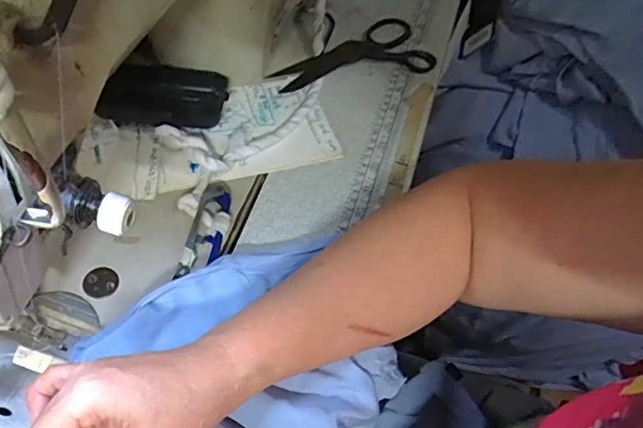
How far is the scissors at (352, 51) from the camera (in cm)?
49.4
